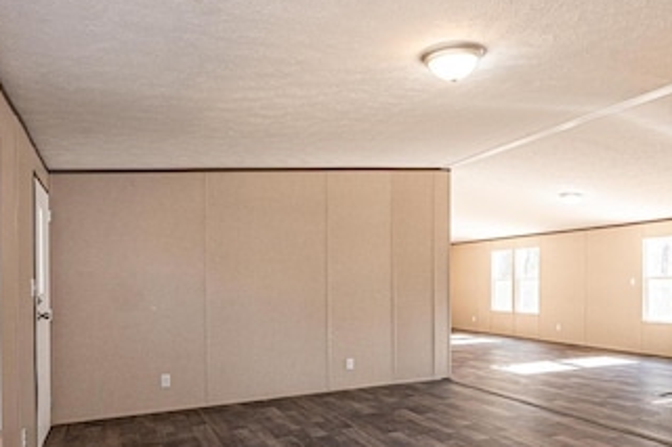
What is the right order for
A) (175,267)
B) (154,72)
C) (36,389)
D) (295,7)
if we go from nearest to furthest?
1. (295,7)
2. (154,72)
3. (36,389)
4. (175,267)

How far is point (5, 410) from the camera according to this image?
3213mm

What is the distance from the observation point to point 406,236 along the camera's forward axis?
6.60 m

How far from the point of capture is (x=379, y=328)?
21.1 feet

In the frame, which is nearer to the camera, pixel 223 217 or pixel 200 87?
pixel 200 87

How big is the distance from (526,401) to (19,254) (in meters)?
4.24

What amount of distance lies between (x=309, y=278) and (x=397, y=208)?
1291 millimetres

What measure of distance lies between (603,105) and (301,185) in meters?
3.24

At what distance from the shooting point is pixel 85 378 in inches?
221

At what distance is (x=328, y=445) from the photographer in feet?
13.7

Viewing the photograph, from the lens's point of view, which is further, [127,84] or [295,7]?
[127,84]

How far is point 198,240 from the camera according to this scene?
6.03 metres

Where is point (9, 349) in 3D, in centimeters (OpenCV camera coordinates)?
(-172, 71, 343)

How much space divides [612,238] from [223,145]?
7.17m

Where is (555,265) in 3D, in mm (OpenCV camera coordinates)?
(4354, 831, 10716)

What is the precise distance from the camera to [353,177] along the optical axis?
21.3ft

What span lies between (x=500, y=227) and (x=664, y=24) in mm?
8836

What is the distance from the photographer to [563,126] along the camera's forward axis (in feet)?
15.5

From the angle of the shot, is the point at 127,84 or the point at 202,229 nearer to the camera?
the point at 127,84

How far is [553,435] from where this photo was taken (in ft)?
13.2

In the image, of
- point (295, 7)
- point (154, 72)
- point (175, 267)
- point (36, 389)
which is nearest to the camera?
point (295, 7)

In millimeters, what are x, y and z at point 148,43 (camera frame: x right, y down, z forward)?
(-879, -864, 3155)

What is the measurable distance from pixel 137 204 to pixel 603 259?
24.8 feet
